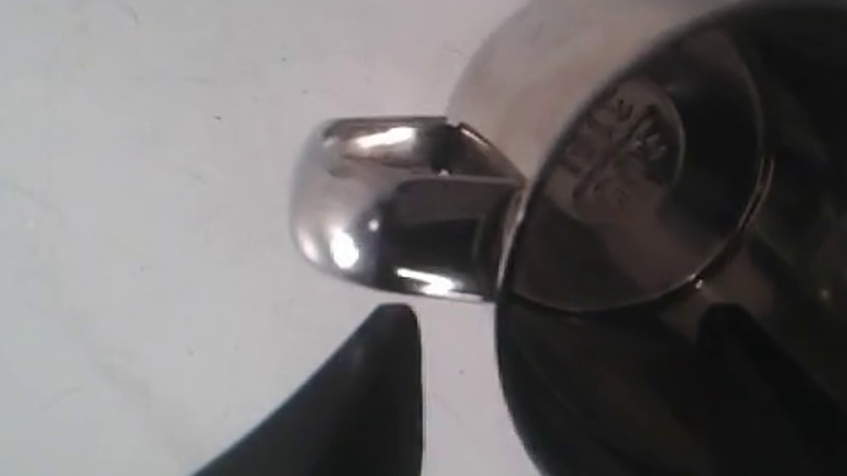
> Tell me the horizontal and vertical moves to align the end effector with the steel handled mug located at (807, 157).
right 49 mm and up 8 mm
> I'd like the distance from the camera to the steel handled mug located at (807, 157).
approx. 171 mm
